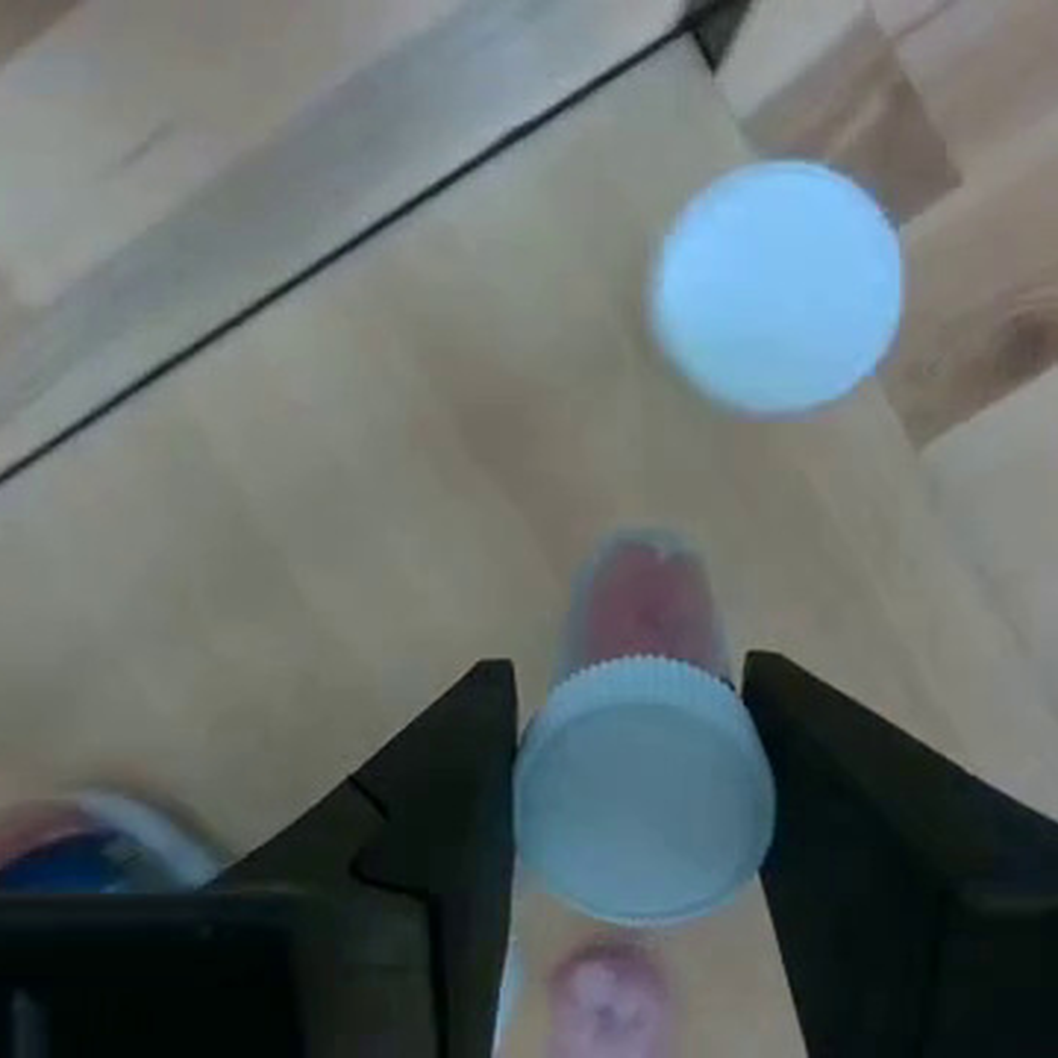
- I need the width of the white-capped bottle near <777, 280>. Reply in plain English.
- Approximately 2.6 cm.
- distance from the pink bottle near <639, 601> to the blue bottle near <66, 841>? Reply in plain English.
- ~12.0 cm
